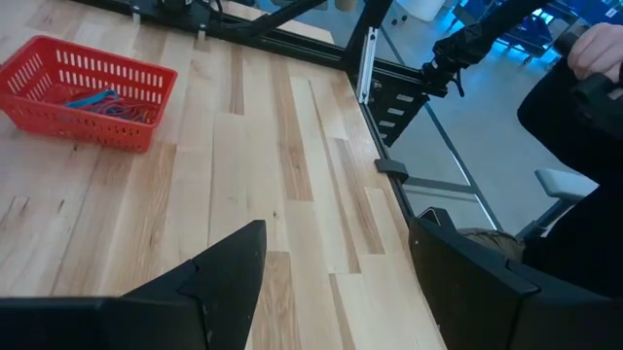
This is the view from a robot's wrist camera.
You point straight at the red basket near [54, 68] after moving 32.2 centimeters to the left and 5.1 centimeters up.
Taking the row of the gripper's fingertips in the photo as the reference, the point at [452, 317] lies below it.
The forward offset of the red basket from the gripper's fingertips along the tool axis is 30.0 centimeters.
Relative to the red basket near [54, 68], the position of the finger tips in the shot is lower.
